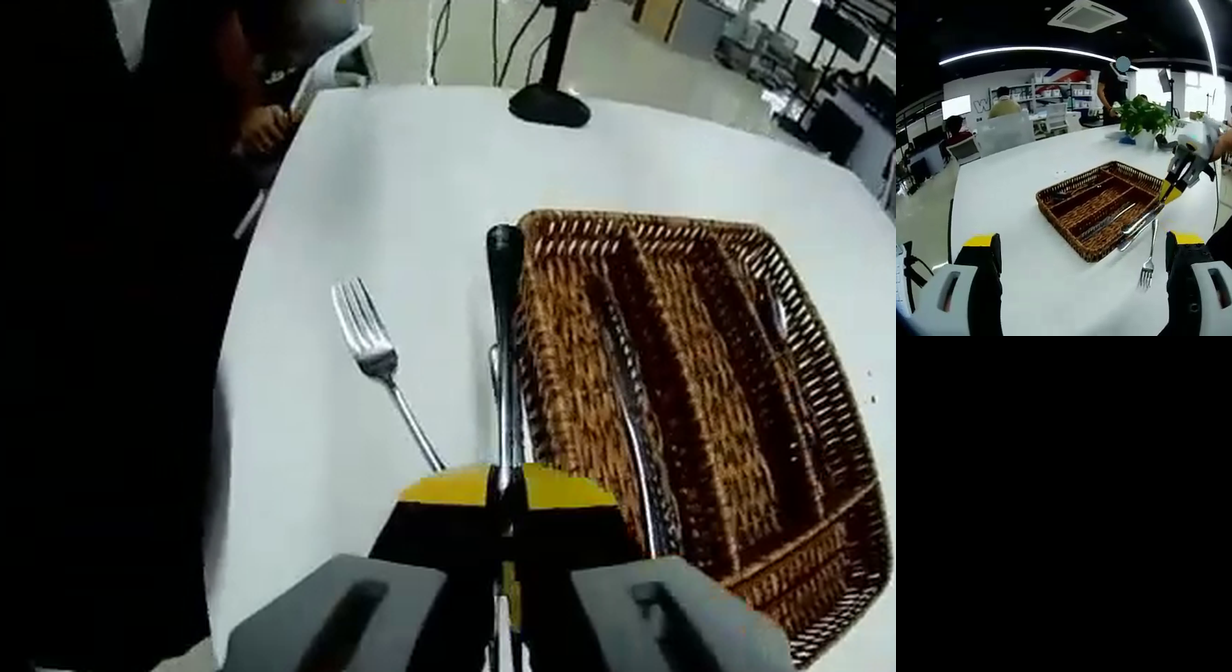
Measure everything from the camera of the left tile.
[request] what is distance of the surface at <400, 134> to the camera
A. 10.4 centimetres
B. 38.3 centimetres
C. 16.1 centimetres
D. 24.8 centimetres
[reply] B.
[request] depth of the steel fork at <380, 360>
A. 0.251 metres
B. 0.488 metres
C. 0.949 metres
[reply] A.
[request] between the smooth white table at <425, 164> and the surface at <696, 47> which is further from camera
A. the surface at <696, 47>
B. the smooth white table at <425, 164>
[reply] A.
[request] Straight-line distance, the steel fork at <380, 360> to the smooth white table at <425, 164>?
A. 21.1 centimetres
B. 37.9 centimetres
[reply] A.
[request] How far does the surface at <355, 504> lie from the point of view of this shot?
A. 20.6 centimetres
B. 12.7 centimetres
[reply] A.
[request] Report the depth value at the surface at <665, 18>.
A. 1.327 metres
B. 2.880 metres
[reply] B.
